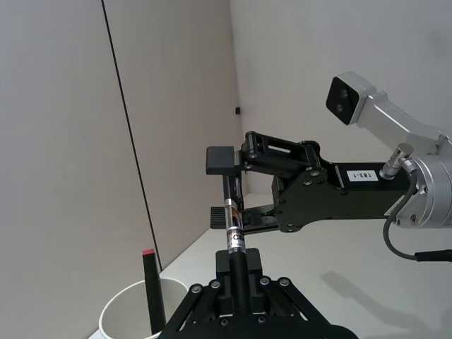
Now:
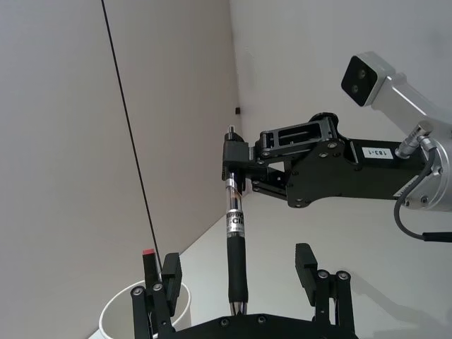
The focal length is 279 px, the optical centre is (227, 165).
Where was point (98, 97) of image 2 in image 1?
[98, 98]
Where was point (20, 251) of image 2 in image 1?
[21, 251]
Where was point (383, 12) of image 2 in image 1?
[383, 13]
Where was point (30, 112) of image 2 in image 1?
[30, 114]
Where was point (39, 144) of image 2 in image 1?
[40, 145]
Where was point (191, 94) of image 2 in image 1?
[191, 94]
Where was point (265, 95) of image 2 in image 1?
[264, 96]
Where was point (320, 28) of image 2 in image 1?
[320, 29]
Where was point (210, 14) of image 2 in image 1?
[210, 14]
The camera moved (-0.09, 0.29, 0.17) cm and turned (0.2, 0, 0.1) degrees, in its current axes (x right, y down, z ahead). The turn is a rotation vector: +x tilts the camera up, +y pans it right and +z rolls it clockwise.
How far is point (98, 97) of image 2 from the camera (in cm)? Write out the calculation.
In image 1: (98, 98)
Lens distortion: small
Corrected for the turn = (98, 98) rotated by (-0.2, 0, -0.1) degrees = (98, 99)
Shift in y = 99 − 97 = 2 px, too small to triangulate
Estimated depth ≈ 40.0 cm
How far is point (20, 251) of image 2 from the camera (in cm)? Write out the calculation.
In image 1: (21, 251)
Lens distortion: small
Corrected for the turn = (21, 251) rotated by (-0.2, 0, -0.1) degrees = (21, 252)
Shift in x = 21 − 20 = 1 px, too small to triangulate
Estimated depth ≈ 31.1 cm
